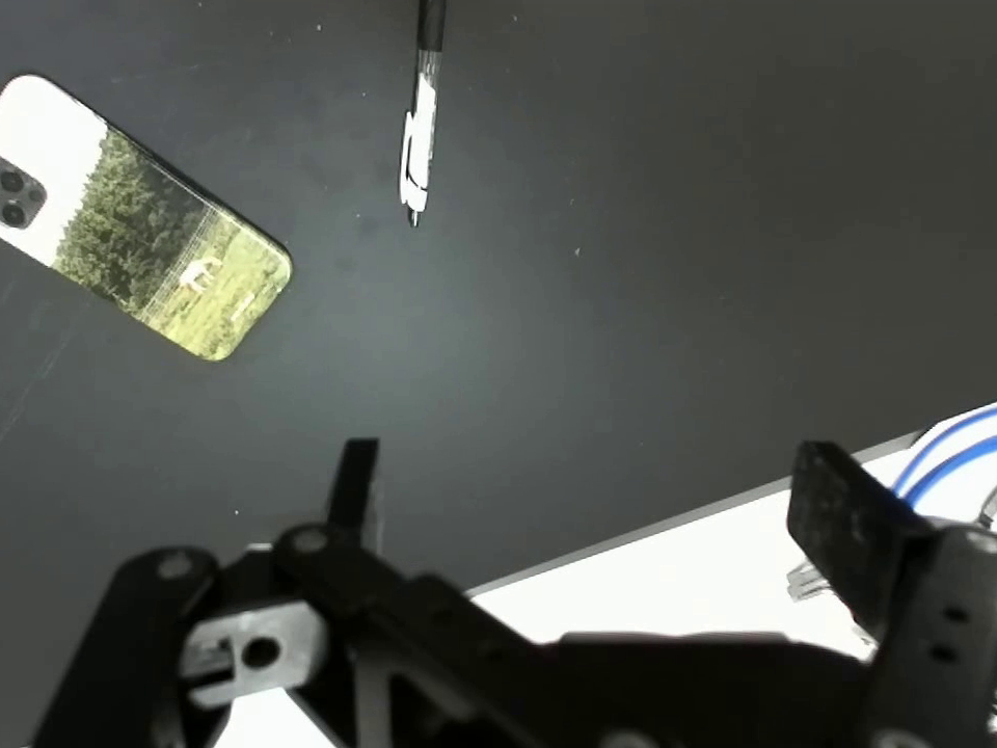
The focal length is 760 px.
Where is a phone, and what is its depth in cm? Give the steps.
Position in the image: (57, 183)
Endpoints: (81, 285), (160, 162)
Apparent span = √((160 - 81)² + (285 - 162)²) = 146 px
Physical span ≈ 7.5 cm
Distance from the camera = focal length × physical span / apparent span = 760 × 7.5 / 146 = 39.0 cm
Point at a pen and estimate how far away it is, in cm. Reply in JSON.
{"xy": [418, 133], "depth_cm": 38.1}
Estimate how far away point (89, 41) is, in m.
0.340
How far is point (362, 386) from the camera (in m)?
0.448
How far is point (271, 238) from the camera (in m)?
0.397
